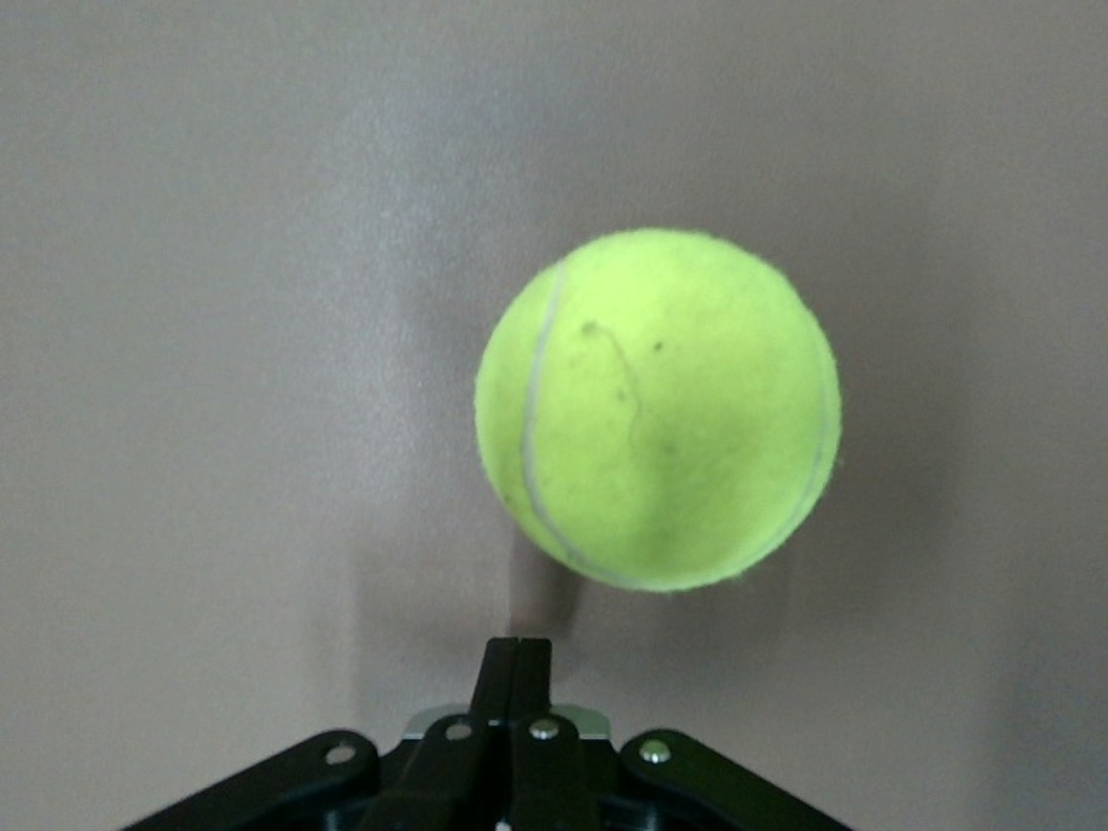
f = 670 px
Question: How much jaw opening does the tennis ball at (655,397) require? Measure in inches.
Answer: 2.2

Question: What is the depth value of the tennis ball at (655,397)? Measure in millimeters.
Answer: 96

